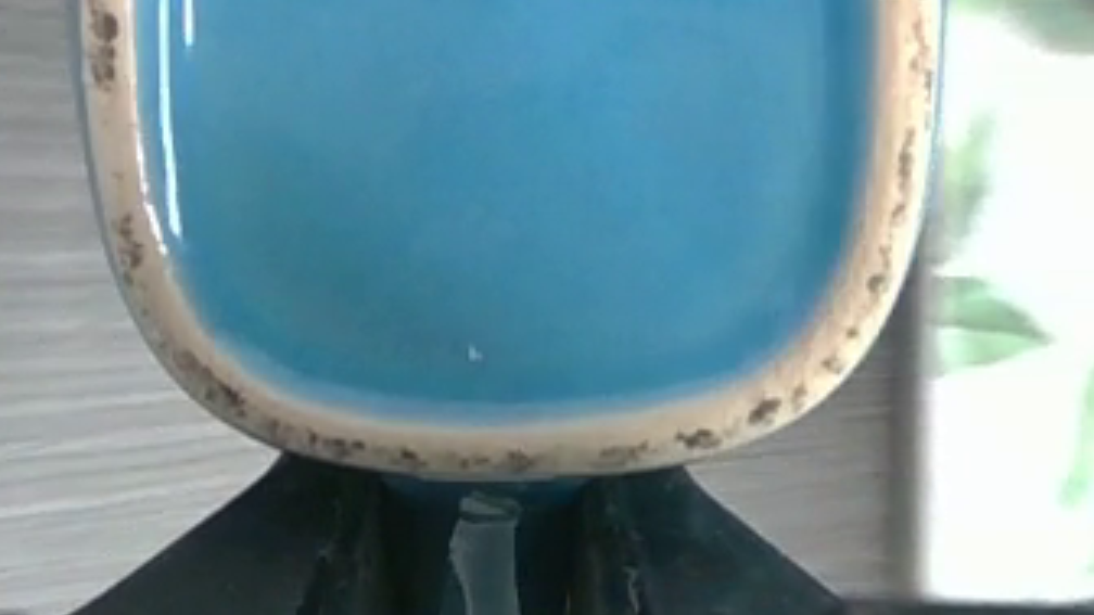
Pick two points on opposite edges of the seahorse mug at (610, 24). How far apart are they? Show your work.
Physical size ≈ 5.4 cm
Endpoints: (76, 24), (939, 24)
Size in pixels = 939 - 76 = 863 px
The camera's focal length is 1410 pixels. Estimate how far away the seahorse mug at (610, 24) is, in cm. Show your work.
Distance from the camera = focal length · physical size / size in pixels = 1410 · 5.4 / 863 = 8.8 cm
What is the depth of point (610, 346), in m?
0.092
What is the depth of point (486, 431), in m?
0.094
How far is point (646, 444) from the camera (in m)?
0.095
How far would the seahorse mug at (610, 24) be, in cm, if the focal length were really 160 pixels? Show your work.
Distance from the camera = focal length · physical size / size in pixels = 160 · 5.4 / 863 = 1.0 cm
